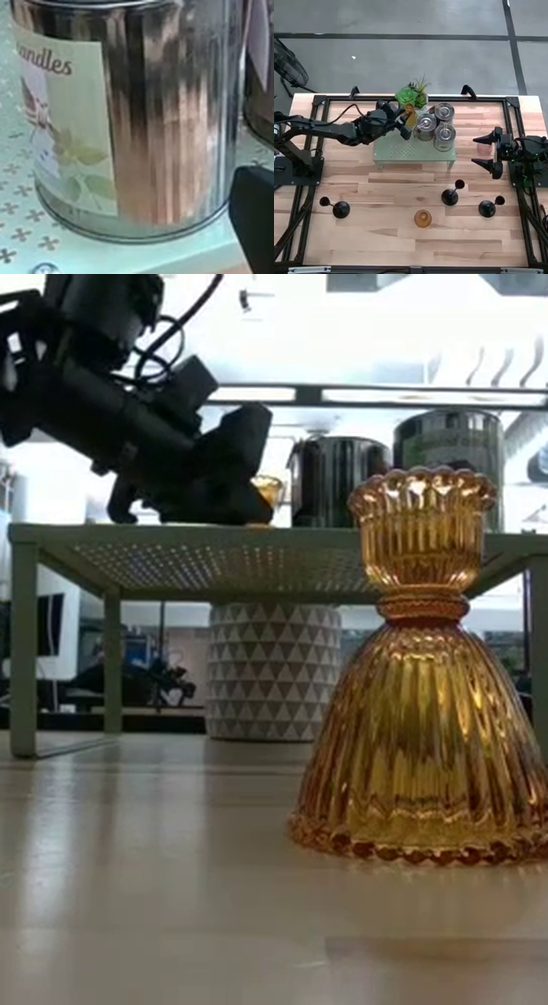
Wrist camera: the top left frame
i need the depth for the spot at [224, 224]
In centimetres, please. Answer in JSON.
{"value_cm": 22.5}
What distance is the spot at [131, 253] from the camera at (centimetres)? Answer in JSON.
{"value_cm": 21.2}
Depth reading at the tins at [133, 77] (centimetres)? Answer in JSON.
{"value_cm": 17.6}
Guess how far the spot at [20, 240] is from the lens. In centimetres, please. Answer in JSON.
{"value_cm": 21.6}
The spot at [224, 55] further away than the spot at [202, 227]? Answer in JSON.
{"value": false}
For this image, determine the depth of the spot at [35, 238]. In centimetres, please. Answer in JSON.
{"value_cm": 21.7}
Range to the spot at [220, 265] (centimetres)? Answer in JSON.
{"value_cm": 22.2}
